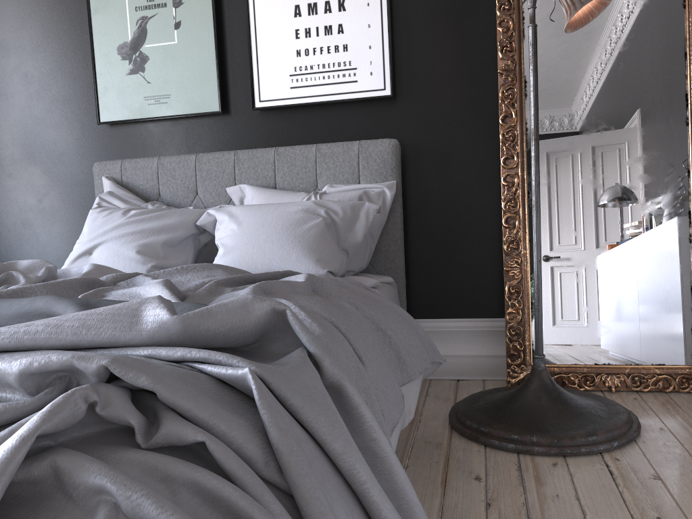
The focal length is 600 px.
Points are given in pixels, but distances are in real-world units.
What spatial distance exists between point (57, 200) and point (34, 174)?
0.22 meters

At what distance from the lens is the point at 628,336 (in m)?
2.89

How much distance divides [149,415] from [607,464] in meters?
1.76

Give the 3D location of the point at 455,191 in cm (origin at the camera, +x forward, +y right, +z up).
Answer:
(318, 58, 42)

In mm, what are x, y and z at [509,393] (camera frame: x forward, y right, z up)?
(2566, 702, -523)

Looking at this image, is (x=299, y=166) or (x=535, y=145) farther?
(x=299, y=166)

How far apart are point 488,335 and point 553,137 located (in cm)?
106

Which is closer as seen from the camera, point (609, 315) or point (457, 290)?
point (609, 315)

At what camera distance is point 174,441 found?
32.7 inches

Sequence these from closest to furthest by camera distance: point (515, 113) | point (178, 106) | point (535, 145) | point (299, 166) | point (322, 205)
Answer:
point (535, 145), point (322, 205), point (515, 113), point (299, 166), point (178, 106)

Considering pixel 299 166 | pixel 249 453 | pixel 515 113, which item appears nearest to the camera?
pixel 249 453

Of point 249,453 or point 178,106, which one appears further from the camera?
point 178,106

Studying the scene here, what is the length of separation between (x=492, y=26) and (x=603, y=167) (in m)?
0.91

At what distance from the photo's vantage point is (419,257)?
3255mm

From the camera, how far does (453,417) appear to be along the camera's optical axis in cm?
256

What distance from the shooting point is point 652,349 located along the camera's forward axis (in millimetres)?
2862

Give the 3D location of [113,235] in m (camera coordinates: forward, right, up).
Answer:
(2.83, -1.09, 0.17)

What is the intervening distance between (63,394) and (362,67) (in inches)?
107

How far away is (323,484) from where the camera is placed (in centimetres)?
91

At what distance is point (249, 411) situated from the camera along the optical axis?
0.96 metres

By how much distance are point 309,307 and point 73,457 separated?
1102 millimetres

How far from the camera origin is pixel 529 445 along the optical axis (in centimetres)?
222

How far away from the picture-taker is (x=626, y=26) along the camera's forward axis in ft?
9.40
